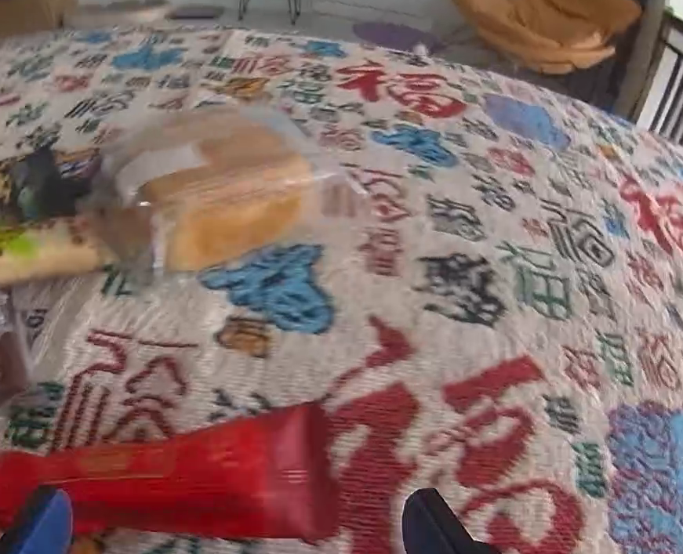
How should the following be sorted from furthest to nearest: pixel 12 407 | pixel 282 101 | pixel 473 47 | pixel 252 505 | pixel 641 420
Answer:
pixel 473 47 > pixel 282 101 > pixel 641 420 > pixel 12 407 > pixel 252 505

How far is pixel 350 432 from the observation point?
6.85 inches

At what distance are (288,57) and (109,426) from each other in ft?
1.298

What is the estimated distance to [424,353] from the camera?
207 millimetres

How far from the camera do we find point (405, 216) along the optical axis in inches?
10.80

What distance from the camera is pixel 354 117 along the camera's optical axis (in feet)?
1.176

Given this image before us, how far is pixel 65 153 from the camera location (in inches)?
11.13

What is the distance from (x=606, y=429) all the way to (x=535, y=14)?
2227mm

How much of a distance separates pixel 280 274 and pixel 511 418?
12.3cm

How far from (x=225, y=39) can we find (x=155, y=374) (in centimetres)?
42.1

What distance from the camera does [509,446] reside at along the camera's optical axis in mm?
182

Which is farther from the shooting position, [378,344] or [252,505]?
[378,344]

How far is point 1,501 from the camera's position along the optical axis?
0.360 ft

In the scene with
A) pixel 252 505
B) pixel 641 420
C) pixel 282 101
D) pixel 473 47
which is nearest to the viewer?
pixel 252 505

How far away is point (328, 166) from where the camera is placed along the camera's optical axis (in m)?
0.220

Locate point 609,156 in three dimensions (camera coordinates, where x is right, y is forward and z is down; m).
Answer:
(0.276, 0.427, -0.130)

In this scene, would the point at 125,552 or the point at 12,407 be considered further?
the point at 12,407

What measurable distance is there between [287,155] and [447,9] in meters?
2.688

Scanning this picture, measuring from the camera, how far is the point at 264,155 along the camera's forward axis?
209mm

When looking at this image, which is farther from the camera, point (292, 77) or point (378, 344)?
point (292, 77)

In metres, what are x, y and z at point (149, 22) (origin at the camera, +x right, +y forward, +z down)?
(-0.914, 2.182, -1.404)

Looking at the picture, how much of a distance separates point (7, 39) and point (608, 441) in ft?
10.067

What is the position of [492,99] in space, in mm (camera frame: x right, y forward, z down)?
(156, 449, -179)
